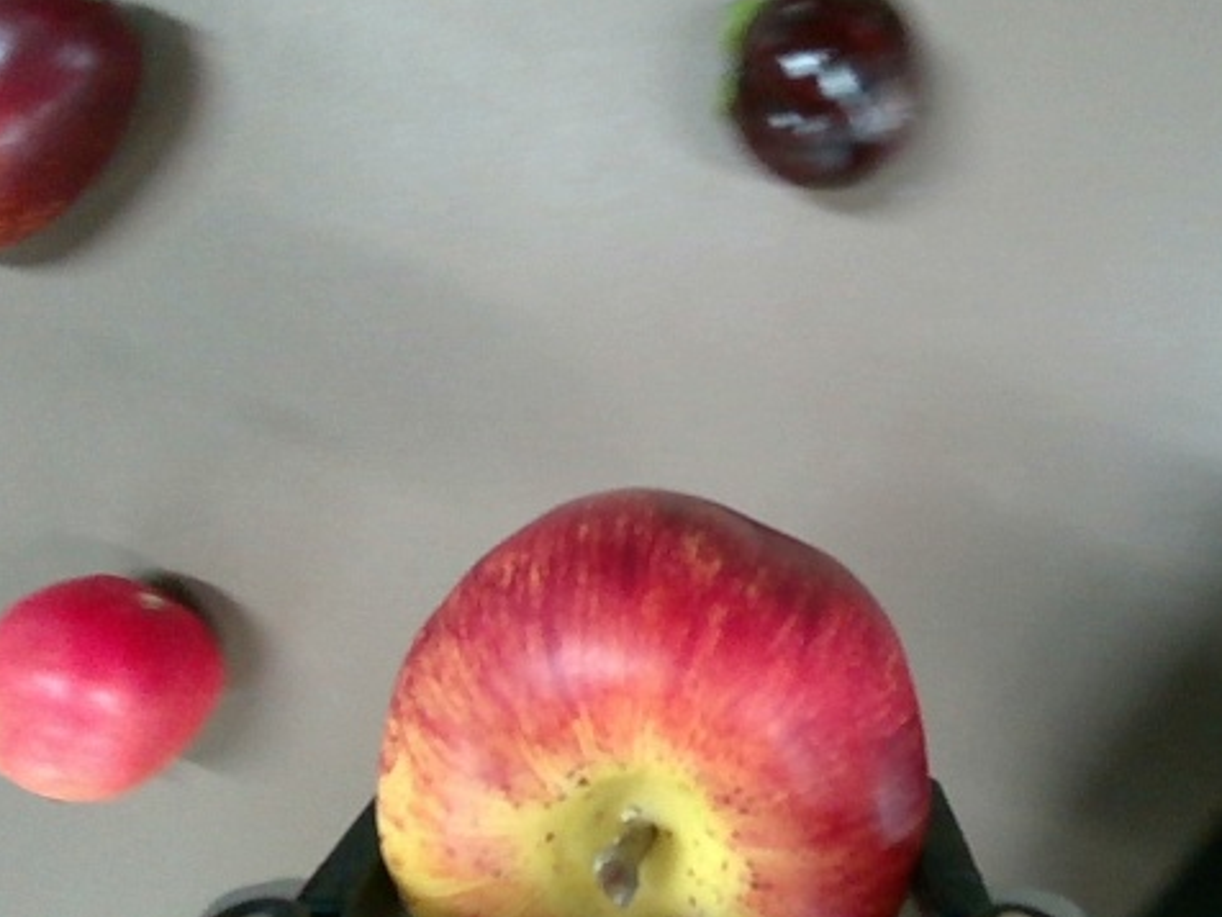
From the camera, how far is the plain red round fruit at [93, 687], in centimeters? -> 33 centimeters or so.
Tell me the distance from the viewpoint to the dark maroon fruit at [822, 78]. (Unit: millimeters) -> Roughly 274 millimeters.
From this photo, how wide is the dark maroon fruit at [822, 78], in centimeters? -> About 6 centimeters, judging by the image.
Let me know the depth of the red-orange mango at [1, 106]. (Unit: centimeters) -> It's about 31 centimeters away.
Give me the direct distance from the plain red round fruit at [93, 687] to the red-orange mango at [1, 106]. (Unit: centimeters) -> Best guess: 19 centimeters.
